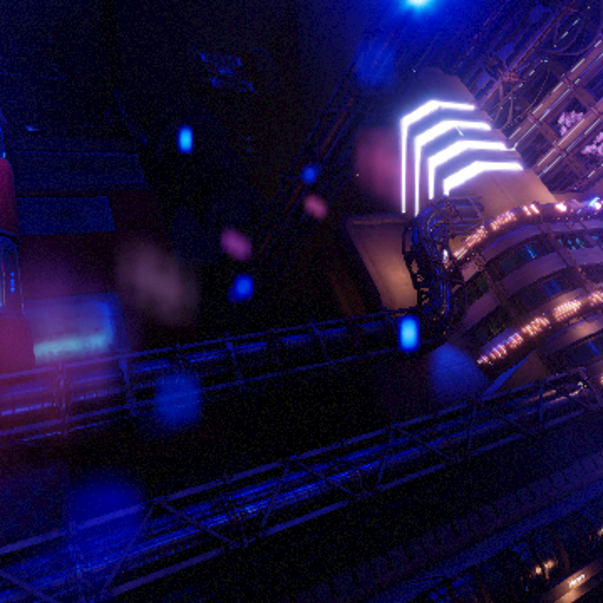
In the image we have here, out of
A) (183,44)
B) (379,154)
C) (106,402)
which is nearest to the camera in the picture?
(106,402)

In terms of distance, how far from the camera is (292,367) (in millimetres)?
29179

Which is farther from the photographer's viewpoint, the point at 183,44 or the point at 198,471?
the point at 183,44

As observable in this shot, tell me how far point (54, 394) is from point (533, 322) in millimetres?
30624

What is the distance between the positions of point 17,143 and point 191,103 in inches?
739

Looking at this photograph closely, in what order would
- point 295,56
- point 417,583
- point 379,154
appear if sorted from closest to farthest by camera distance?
point 417,583, point 379,154, point 295,56

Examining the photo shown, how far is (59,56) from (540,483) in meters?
64.1

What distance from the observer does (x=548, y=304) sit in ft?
125

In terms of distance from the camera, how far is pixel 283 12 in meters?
71.9

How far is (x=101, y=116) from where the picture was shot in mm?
59745

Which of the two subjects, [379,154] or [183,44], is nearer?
[379,154]

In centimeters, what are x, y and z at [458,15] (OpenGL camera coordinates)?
(674, 1234, -2177)

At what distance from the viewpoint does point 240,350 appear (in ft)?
86.5

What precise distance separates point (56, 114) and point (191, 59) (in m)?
20.2

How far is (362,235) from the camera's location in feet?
148

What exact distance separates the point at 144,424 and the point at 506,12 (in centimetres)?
5150

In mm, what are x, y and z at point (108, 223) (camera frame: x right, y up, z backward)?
(-14408, 5938, -38833)

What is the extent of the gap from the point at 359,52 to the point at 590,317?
24654mm

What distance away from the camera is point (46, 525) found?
67.8 feet

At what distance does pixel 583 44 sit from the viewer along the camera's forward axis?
52388 millimetres

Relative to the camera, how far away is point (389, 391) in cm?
3732

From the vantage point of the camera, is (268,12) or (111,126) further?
(268,12)

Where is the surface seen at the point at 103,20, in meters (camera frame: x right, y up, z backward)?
(-24.94, 35.23, -61.83)
